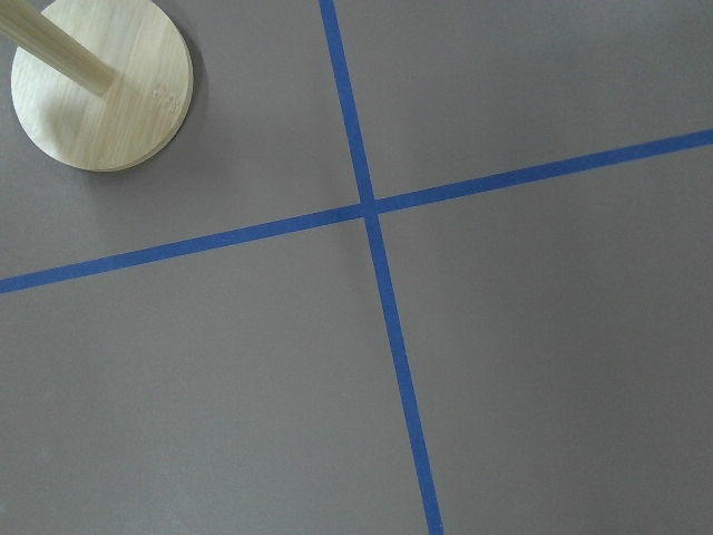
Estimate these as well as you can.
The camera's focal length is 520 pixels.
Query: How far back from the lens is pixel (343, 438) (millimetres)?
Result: 361 millimeters.
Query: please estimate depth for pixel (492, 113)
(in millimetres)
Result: 356 millimeters.
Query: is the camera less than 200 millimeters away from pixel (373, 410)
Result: No.
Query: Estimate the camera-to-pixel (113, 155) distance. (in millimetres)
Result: 356 millimeters.
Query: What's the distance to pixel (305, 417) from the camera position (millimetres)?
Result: 362 millimeters.
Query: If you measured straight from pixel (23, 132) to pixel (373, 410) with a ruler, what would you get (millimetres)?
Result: 319 millimeters.
